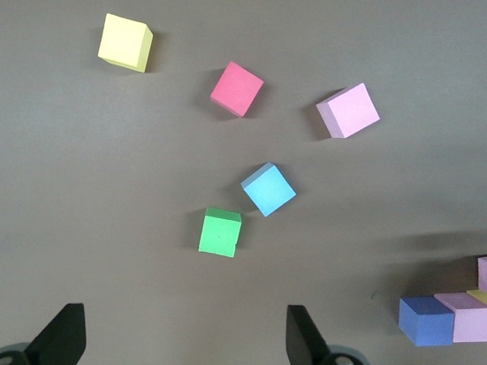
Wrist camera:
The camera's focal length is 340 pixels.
In what sideways direction, relative to this photo, does the light blue cube seen at (266, 186) have to be moved to line up with the gripper?

left

Is the light blue cube seen at (266, 186) down or up from the pink block seen at (236, 89) as it appears in the image?

down

Which side of the green cube seen at (223, 224) are the gripper jaws on in the image, right or left?

left

